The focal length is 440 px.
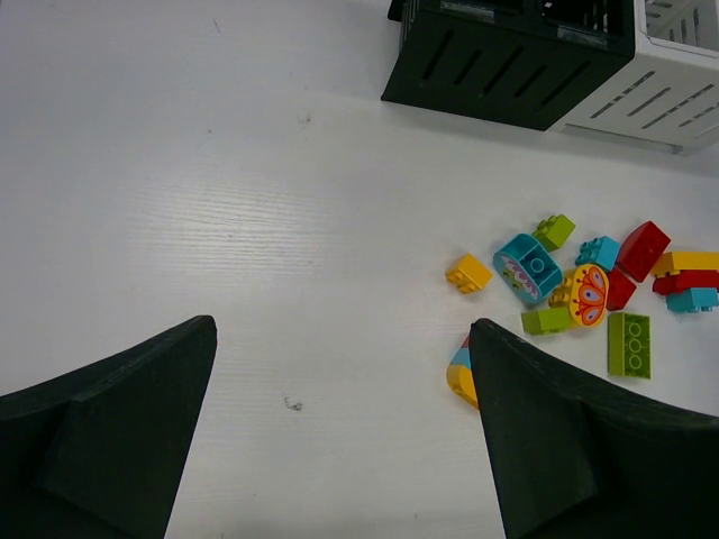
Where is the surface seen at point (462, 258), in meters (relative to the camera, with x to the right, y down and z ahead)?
(0.100, -0.016, 0.409)

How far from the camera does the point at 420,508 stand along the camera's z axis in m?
0.39

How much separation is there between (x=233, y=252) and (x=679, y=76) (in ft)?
1.39

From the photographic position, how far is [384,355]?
0.41 m

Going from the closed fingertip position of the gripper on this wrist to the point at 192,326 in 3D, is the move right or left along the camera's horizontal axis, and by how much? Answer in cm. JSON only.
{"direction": "left", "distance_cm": 4.3}

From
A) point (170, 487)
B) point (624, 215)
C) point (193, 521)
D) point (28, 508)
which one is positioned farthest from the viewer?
point (624, 215)

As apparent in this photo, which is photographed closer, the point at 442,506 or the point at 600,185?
the point at 442,506

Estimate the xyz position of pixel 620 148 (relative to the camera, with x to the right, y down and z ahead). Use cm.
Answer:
(30.2, -14.5, 49.4)

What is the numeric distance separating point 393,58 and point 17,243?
1.304ft

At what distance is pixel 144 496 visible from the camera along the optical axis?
10.1cm

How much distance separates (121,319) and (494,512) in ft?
1.23

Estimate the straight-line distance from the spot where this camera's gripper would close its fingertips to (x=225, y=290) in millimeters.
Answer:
266

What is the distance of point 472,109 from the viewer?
0.45m

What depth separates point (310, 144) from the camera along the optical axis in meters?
0.43

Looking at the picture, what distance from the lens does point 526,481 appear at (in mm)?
98

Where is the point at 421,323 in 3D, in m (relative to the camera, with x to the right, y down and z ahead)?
(0.064, 0.045, 0.417)

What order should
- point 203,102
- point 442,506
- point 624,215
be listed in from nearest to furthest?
point 442,506 → point 203,102 → point 624,215

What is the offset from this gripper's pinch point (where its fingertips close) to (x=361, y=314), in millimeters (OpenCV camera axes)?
(11, 19, 260)

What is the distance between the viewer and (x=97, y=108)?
401mm

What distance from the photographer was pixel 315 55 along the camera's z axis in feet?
1.47

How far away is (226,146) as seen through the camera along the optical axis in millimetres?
415

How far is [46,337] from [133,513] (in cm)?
33.6

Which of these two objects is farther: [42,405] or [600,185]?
[600,185]

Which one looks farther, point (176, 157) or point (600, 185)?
point (600, 185)

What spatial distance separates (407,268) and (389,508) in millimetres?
216

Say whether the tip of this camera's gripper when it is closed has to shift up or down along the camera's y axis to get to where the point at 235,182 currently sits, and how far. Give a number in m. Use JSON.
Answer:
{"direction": "up", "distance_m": 0.105}

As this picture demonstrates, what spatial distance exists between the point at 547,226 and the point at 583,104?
12.5 centimetres
